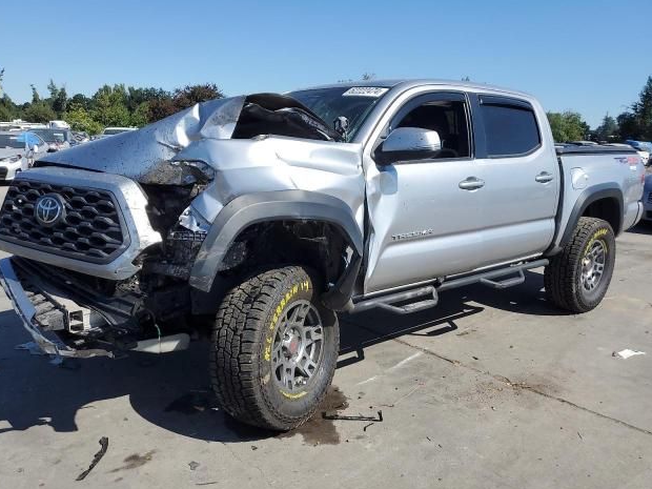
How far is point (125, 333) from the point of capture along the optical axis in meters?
3.07

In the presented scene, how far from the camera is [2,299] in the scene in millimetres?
5802

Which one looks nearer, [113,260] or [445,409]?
[113,260]

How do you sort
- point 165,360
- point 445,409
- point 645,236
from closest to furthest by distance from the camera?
point 445,409
point 165,360
point 645,236

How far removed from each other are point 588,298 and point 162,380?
4147 millimetres

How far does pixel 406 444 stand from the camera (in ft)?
10.8

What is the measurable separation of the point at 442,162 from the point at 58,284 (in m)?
2.62

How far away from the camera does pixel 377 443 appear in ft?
10.9

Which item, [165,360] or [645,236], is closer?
[165,360]

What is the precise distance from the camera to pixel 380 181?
3725 millimetres

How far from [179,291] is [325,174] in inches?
41.6

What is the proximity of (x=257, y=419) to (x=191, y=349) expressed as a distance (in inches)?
64.1

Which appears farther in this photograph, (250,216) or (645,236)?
(645,236)

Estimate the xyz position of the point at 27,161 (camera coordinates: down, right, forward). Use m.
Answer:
(-2.34, -8.38, 16.54)

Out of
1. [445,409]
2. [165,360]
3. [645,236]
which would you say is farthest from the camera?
[645,236]

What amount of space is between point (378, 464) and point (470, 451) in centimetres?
54

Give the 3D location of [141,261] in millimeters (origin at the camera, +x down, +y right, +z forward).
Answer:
(84, -924, 2948)

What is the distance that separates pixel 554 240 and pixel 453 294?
1.36 meters

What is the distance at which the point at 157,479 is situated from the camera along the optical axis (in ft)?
9.62

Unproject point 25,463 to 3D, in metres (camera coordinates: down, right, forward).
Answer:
(1.13, -1.55, 3.05)

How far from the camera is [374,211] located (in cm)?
372

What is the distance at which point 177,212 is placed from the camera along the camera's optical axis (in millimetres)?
3117

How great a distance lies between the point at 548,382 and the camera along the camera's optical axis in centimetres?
420
